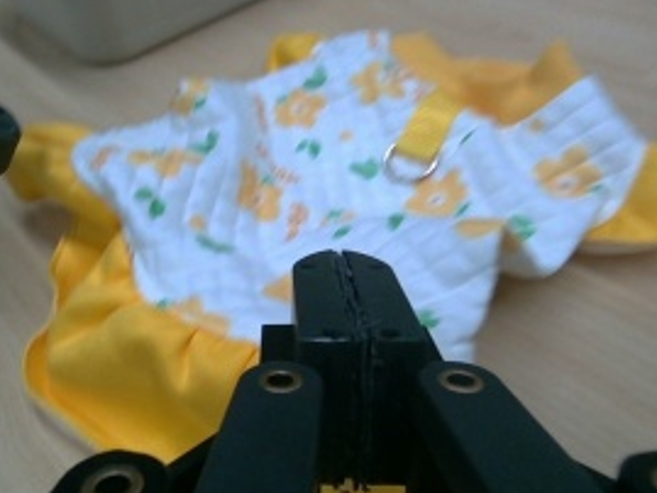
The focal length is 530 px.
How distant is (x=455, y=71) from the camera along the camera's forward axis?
11.73 inches

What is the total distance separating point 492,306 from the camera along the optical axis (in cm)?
21.5

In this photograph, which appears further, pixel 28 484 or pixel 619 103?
pixel 619 103

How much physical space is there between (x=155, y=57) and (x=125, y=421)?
0.280 m

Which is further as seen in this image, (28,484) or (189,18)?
(189,18)

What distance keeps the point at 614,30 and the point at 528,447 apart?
0.377 metres

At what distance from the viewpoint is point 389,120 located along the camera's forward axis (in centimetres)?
27.4

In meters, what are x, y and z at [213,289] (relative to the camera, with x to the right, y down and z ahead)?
(-0.042, 0.016, 0.192)

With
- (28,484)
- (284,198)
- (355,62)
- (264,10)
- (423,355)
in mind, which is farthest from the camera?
(264,10)

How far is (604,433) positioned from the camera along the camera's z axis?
178mm

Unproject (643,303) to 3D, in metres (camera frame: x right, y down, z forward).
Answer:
(0.121, 0.022, 0.213)

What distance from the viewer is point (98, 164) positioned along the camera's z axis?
8.66 inches

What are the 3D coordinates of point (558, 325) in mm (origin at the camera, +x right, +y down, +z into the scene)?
(87, 30, 207)

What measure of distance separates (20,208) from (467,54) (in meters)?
0.282

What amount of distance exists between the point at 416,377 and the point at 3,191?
28.5 cm

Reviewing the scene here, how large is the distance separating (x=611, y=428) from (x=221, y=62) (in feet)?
1.020

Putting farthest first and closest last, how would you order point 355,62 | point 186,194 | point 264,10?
1. point 264,10
2. point 355,62
3. point 186,194

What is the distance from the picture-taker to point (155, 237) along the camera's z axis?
200 mm

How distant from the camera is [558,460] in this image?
5.5cm

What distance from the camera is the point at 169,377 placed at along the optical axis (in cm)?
16.3

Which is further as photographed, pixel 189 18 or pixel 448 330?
pixel 189 18

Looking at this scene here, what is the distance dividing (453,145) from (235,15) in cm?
24.0

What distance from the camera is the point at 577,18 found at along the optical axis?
1.220ft
